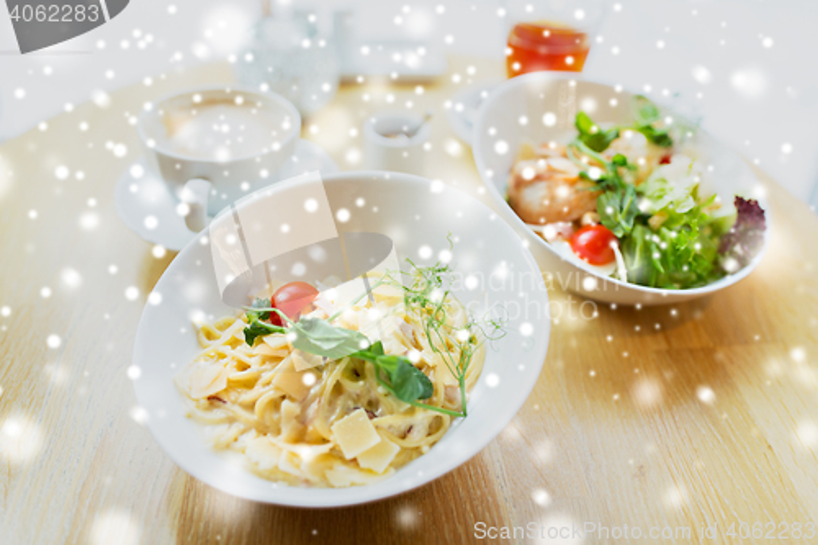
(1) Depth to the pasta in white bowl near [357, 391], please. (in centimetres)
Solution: 37.7 cm
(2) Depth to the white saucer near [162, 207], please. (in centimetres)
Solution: 51.5 cm
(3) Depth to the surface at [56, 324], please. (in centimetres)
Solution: 45.6 cm
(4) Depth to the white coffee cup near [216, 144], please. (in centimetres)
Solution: 52.8 cm
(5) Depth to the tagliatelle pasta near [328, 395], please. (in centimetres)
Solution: 37.2 cm
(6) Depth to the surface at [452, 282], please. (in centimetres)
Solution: 43.3 cm
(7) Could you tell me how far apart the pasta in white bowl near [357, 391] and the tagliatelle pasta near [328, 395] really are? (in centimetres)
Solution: 1.6 cm
